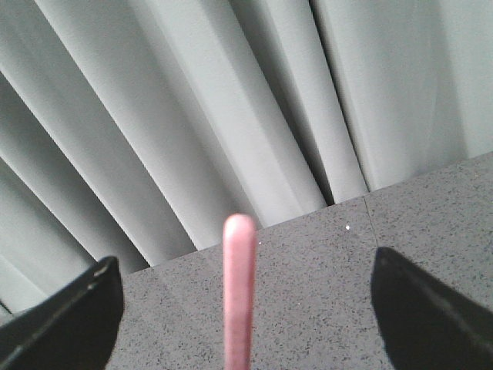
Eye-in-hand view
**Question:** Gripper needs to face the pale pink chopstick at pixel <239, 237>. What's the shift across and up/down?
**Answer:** Left by 4 millimeters, up by 29 millimeters.

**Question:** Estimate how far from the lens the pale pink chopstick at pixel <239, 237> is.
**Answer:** 82 millimeters.

